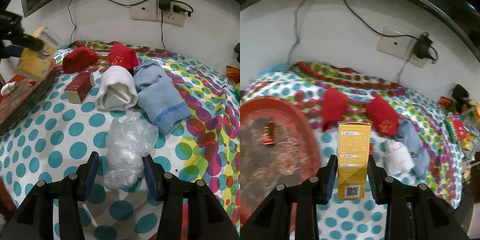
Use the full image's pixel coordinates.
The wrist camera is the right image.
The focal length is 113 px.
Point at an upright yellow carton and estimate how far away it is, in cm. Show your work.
Position in the image: (354, 147)
Opposite edges: (337, 160), (367, 162)
Apparent span = sqrt((367 - 337)**2 + (162 - 160)**2) = 30 px
Actual span ~ 2.9 cm
Depth = focal length * actual span / apparent span = 113 * 2.9 / 30 = 10.9 cm
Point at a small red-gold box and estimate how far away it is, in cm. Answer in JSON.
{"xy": [268, 134], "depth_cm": 20.0}
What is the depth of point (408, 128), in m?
0.257
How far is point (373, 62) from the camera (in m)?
0.322
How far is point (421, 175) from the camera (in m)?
0.215
